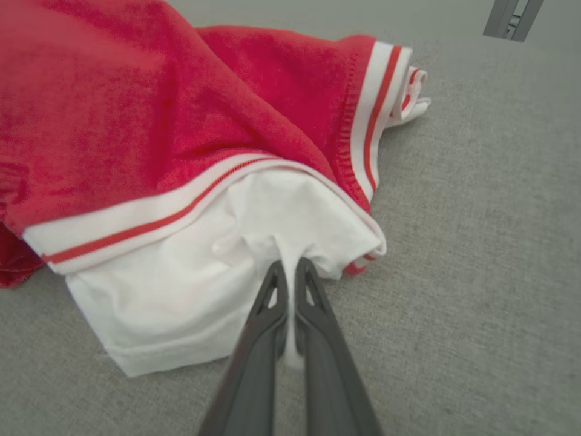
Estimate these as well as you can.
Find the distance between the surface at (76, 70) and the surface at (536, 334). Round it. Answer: around 20 cm
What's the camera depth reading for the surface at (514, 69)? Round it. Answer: around 23 cm
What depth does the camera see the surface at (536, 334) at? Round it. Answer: around 11 cm
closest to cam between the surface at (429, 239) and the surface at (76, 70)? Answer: the surface at (76, 70)
